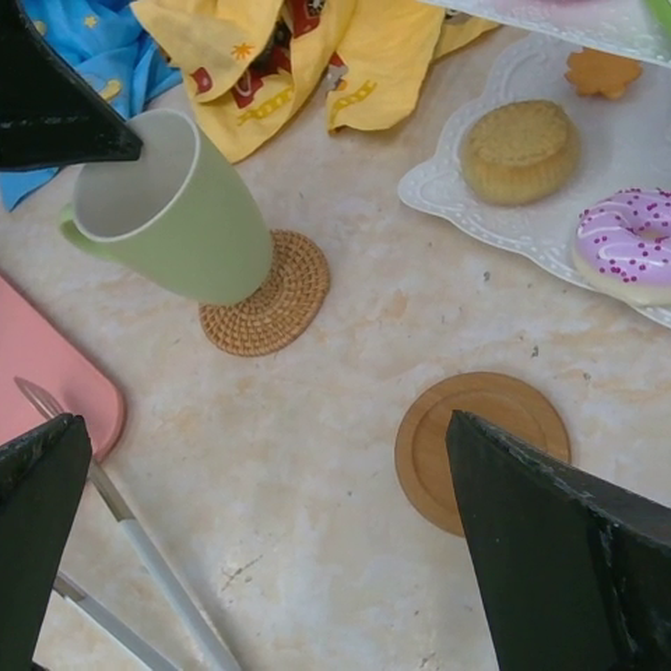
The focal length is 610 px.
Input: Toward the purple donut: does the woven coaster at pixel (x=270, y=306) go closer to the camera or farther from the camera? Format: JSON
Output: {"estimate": "closer"}
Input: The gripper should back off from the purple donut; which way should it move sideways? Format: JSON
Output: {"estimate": "left"}
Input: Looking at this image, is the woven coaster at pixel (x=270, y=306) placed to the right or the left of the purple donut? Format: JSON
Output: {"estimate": "left"}
